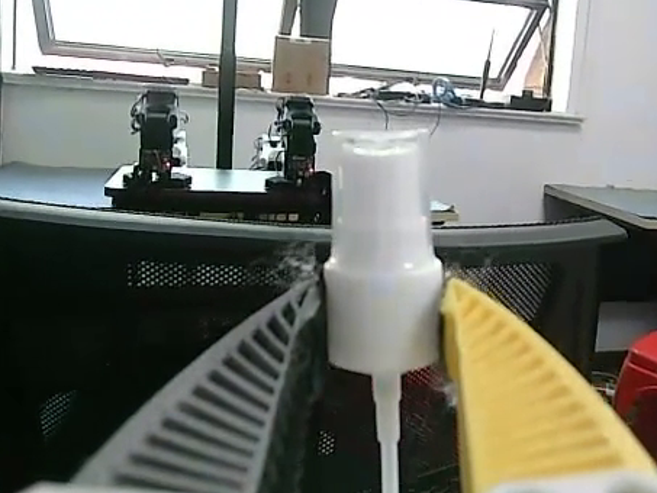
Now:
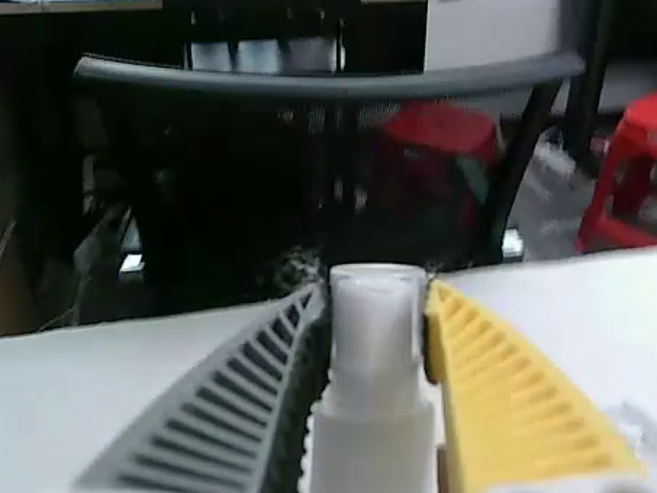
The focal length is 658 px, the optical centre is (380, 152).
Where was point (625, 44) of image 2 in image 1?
[619, 281]
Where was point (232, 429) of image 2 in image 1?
on the gripper
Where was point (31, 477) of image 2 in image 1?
out of view
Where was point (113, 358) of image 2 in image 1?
out of view
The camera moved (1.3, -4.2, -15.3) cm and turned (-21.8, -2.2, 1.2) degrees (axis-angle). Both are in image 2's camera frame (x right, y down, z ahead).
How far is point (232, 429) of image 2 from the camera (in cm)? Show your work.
Same point in image 1: it moves with the camera, so can't triangulate
Estimated depth ≈ 8.7 cm
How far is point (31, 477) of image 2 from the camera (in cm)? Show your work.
Same point in image 1: out of view, so can't triangulate
Estimated depth ≈ 40.7 cm
